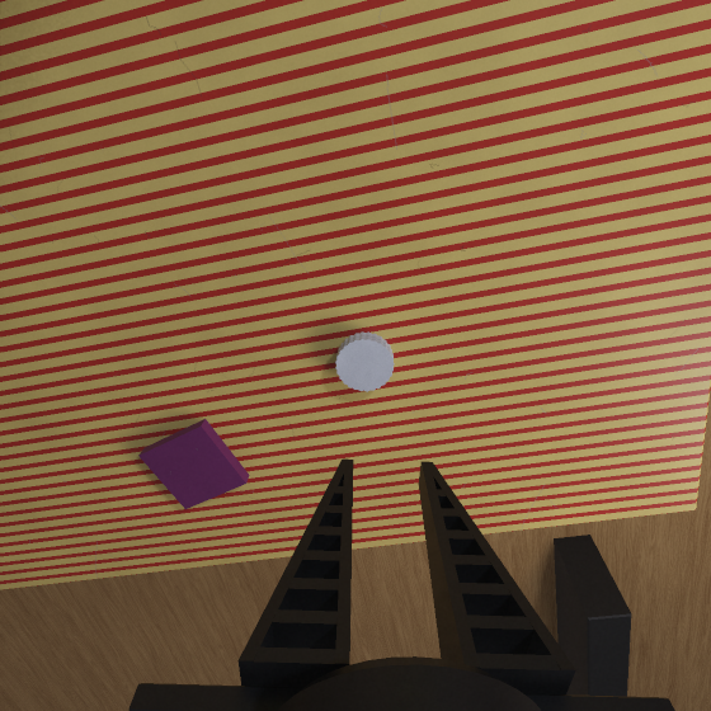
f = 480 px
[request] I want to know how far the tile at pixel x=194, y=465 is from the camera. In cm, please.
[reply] 32.9 centimetres
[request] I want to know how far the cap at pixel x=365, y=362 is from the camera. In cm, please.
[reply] 28.8 centimetres
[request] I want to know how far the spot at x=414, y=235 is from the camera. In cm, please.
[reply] 26.5 centimetres
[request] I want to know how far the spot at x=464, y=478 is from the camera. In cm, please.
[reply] 33.5 centimetres
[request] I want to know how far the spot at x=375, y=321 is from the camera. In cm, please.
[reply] 28.8 centimetres
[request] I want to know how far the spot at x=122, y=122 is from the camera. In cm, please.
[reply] 24.7 centimetres
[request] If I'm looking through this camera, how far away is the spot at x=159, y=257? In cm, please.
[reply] 27.7 centimetres
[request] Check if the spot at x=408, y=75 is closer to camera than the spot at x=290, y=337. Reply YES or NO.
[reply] YES
